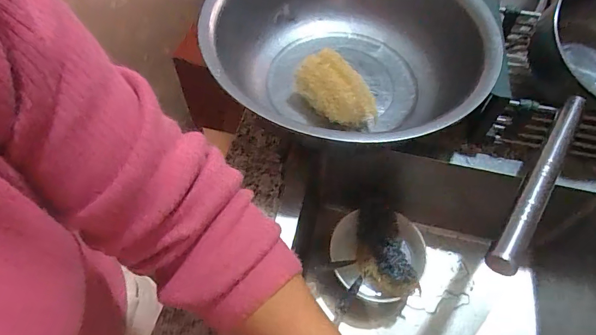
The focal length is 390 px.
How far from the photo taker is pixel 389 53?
1.796ft

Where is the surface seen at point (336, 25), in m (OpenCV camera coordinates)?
(0.056, -0.206, 0.554)

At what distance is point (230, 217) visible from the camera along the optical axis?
10.78 inches

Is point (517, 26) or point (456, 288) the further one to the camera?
point (456, 288)

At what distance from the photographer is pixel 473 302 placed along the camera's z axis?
534 mm

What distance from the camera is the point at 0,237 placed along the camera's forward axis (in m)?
0.179

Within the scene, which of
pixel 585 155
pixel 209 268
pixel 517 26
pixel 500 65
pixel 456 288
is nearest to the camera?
pixel 209 268

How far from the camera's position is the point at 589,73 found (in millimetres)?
428

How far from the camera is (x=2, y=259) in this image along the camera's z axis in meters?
0.183

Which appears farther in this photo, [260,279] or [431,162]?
[431,162]

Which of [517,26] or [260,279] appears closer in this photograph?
[260,279]

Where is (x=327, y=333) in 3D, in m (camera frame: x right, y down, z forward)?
(0.021, 0.113, 0.274)

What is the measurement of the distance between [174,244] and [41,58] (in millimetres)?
135

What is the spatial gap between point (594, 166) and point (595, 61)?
0.402ft

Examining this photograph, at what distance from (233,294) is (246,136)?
10.30 inches

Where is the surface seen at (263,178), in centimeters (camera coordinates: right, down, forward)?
(-4.0, 1.2, 46.8)

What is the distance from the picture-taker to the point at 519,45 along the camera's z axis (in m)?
0.493

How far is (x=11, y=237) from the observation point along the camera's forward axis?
0.183 m

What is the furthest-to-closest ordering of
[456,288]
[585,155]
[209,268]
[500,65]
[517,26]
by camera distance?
1. [456,288]
2. [517,26]
3. [585,155]
4. [500,65]
5. [209,268]

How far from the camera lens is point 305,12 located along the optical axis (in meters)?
0.541

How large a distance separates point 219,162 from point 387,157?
10.46 inches

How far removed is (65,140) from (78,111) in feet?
0.050
